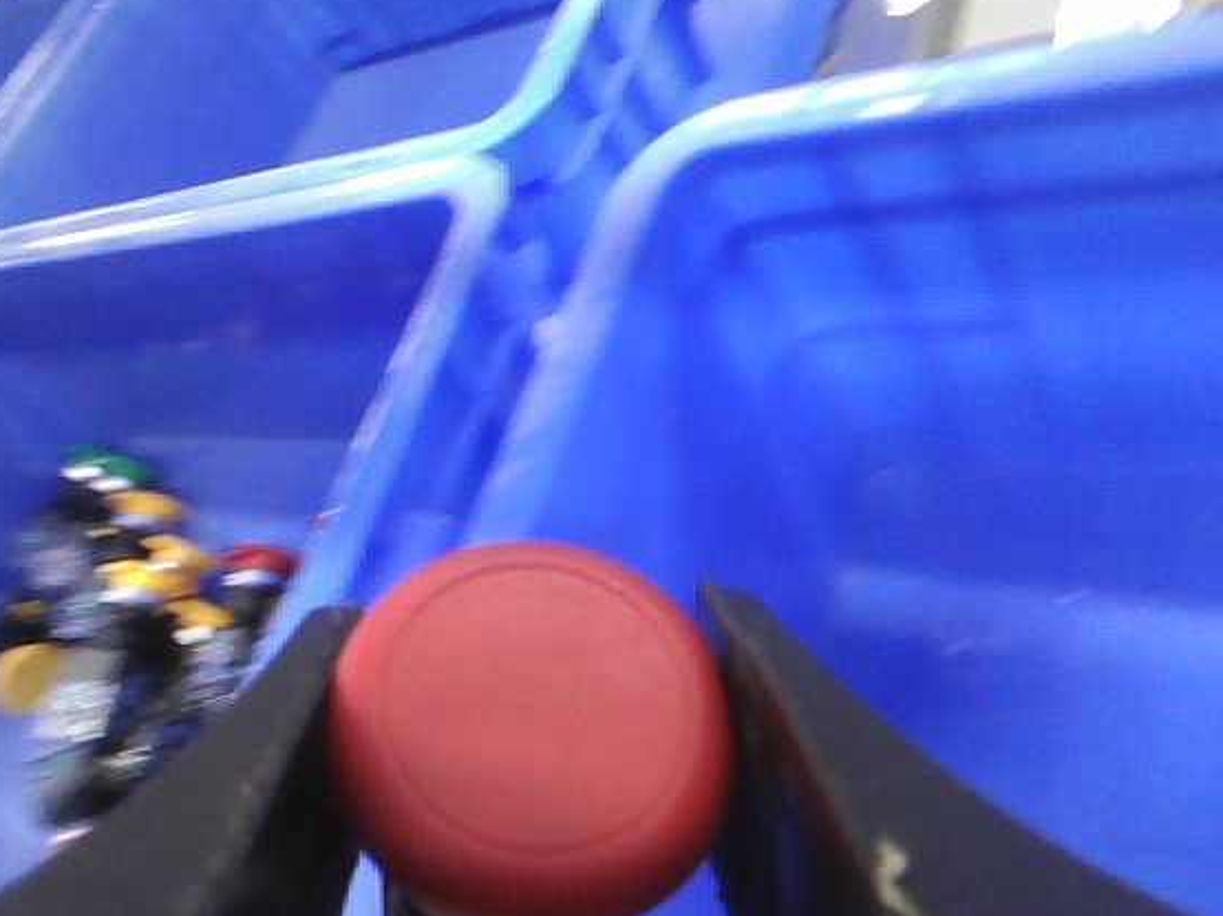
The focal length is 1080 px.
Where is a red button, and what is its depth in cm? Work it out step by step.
Pixel: (533, 749)
Edges: (332, 739), (729, 739)
Size in pixels = 729 - 332 = 397 px
Physical size: about 3.5 cm
Distance from the camera = focal length * physical size / size in pixels = 1080 * 3.5 / 397 = 9.5 cm
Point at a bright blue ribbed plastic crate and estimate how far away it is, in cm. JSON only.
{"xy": [877, 374], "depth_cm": 34.0}
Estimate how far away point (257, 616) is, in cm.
47.4
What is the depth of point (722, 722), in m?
0.097
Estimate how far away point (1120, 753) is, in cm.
29.9
